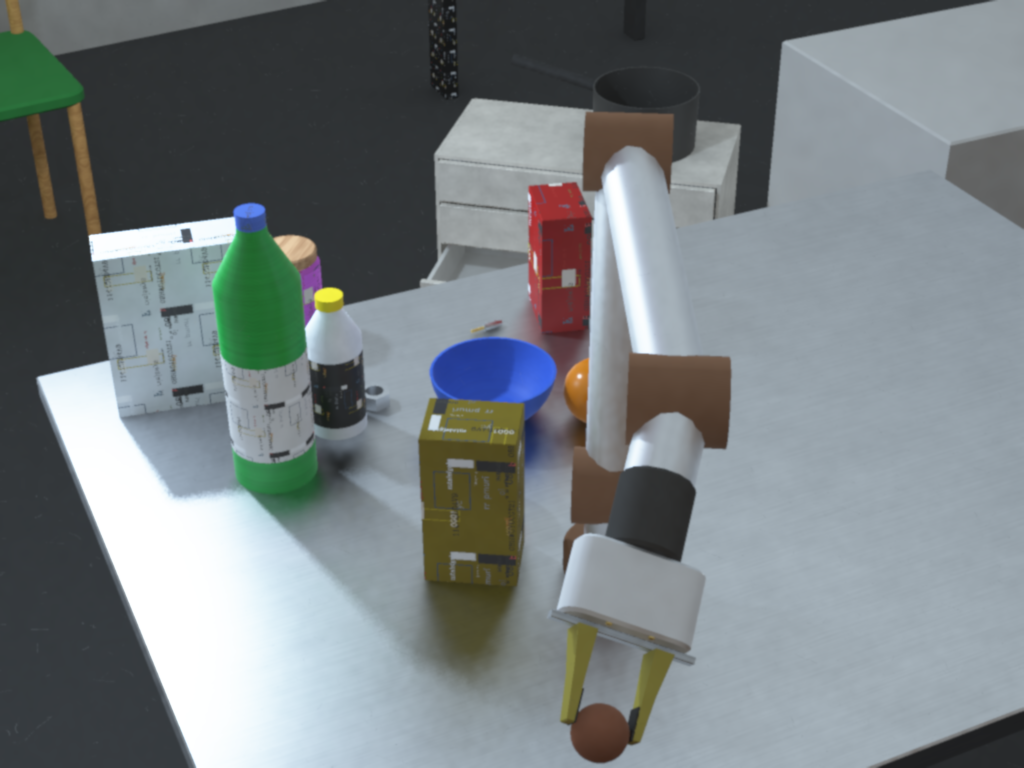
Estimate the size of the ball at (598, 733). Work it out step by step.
Real size ≈ 4.2 cm
Opposite edges: (579, 754), (620, 712)
Size in the image = √((620 − 579)² + (754 − 712)²) = 59 px
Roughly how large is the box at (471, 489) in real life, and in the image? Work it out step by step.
Real size ≈ 18.2 cm
Opposite edges: (471, 400), (471, 582)
Size in the image = 582 − 400 = 182 px
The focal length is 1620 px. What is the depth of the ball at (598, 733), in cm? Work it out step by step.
Depth = focal length × real size ÷ size in the image = 1620 × 4.2 ÷ 59 = 115.3 cm
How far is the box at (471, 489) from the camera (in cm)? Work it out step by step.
Depth = focal length × real size ÷ size in the image = 1620 × 18.2 ÷ 182 = 162.0 cm
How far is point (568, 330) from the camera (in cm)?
197.3
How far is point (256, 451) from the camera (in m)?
1.676
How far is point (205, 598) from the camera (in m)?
1.566
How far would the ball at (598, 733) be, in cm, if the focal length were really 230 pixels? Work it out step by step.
Depth = focal length × real size ÷ size in the image = 230 × 4.2 ÷ 59 = 16.4 cm
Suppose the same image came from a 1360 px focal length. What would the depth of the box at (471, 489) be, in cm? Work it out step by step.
Depth = focal length × real size ÷ size in the image = 1360 × 18.2 ÷ 182 = 136.0 cm
